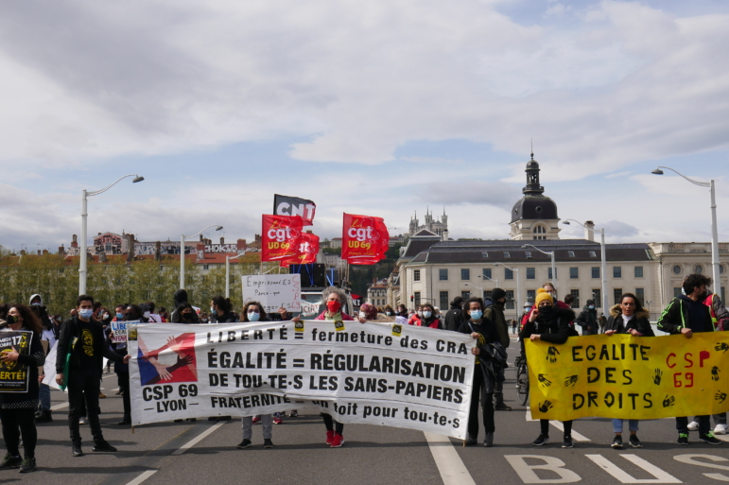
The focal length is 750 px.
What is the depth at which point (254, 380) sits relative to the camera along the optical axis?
910 cm

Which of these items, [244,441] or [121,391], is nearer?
[244,441]

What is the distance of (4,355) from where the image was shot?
7.78m

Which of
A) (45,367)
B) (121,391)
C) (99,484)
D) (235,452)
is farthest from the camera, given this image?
(121,391)

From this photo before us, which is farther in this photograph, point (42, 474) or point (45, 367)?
point (45, 367)

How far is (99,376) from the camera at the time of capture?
9201 millimetres

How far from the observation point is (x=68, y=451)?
8.95 metres

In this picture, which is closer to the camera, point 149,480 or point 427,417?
point 149,480

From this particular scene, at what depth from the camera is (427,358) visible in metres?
9.04

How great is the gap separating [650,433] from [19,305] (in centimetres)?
791

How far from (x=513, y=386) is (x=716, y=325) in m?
7.74

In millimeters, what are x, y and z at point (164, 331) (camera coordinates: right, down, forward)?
(-2474, 1103, 9245)

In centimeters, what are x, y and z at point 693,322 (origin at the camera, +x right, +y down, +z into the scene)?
(412, 101, 934)

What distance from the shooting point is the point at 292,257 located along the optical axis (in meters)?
27.9

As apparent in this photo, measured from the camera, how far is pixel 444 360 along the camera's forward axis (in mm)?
9023

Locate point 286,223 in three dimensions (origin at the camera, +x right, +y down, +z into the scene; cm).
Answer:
(-292, -70, 2768)

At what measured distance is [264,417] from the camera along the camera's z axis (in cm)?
902

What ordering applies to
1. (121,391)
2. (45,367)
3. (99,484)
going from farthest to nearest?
(121,391) → (45,367) → (99,484)

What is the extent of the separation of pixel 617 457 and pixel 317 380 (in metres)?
3.51

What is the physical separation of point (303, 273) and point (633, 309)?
23366mm

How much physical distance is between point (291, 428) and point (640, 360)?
4.83 m

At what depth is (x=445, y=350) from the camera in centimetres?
906

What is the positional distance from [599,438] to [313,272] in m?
22.9
